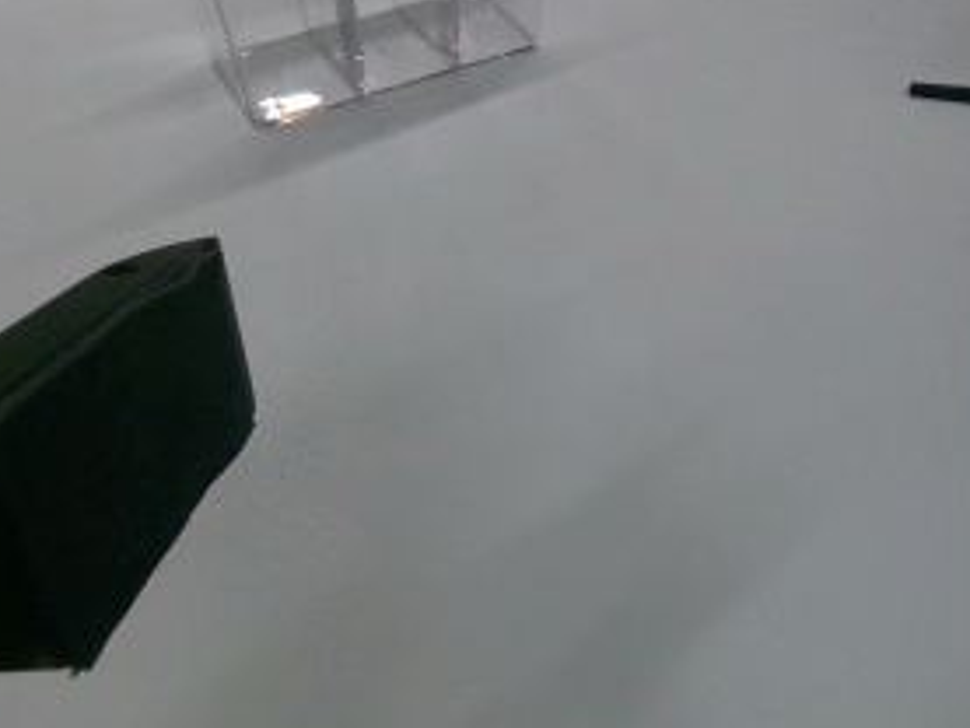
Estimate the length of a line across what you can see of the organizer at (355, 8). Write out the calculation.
Real size ~ 12.9 cm
Edge pixels: (204, 22), (537, 22)
Size in the image = 537 - 204 = 333 px
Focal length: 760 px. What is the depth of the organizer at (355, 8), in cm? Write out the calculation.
Depth = focal length * real size / size in the image = 760 * 12.9 / 333 = 29.4 cm
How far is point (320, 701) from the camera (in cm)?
16.2
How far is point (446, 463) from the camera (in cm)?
20.1
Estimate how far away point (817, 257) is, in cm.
26.2
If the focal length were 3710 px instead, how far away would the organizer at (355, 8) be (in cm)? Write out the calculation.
Depth = focal length * real size / size in the image = 3710 * 12.9 / 333 = 143.7 cm
